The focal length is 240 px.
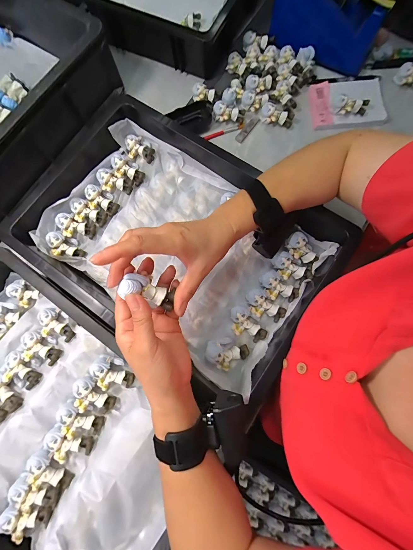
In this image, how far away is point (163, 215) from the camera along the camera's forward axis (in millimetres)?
425

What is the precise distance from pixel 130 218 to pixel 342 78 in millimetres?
468

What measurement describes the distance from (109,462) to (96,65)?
63.1 cm

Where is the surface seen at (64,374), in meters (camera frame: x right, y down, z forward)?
(-0.204, 0.142, 0.347)

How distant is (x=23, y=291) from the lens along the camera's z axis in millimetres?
380

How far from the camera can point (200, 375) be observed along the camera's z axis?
0.335 meters

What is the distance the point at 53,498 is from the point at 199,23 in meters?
0.867

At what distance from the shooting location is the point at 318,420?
0.227 m

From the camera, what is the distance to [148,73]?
503mm

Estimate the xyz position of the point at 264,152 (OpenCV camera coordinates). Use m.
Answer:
(0.112, -0.236, 0.467)

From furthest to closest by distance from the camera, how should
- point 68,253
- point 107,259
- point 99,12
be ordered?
point 99,12 > point 68,253 > point 107,259

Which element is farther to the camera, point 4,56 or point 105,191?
point 4,56

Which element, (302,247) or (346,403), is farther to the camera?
(302,247)

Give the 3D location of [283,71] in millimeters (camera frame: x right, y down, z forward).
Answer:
(148, -389, 464)

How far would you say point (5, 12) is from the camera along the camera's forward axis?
1.678 feet

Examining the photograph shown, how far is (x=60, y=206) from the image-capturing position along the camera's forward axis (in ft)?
1.317

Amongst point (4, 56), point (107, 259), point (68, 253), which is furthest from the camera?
point (4, 56)

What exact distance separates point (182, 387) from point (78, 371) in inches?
7.57

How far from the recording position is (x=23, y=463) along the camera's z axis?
33.7 cm

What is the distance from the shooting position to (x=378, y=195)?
0.834 feet

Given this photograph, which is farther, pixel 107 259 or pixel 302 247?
pixel 302 247

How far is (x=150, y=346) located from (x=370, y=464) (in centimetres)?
19.5

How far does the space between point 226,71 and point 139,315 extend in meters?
0.543
